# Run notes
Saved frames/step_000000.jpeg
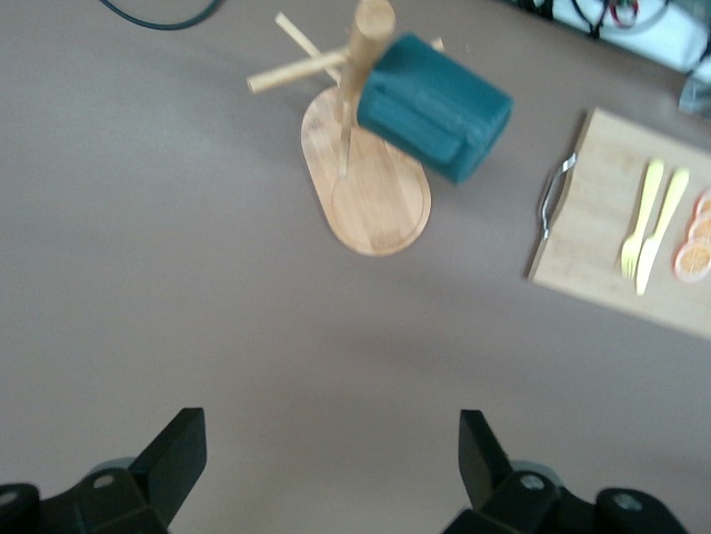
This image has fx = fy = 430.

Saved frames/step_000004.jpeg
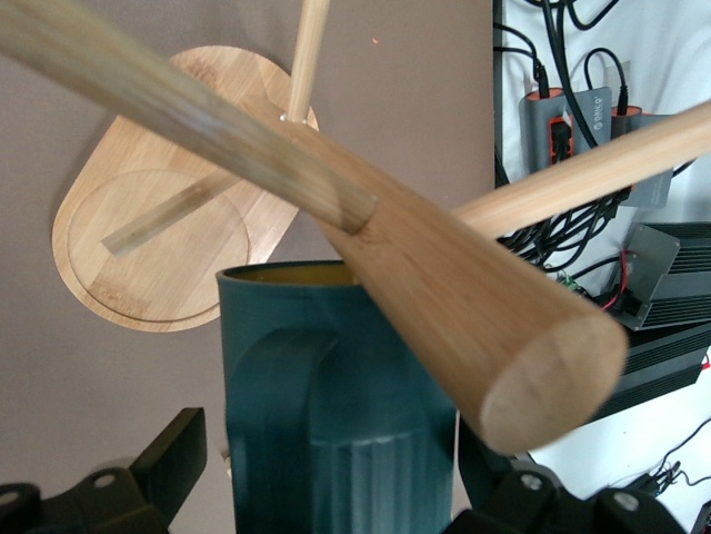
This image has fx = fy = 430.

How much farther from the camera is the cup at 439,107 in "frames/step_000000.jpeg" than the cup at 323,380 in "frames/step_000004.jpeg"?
19.4 centimeters.
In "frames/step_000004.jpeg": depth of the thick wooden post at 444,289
About 6.7 centimeters.
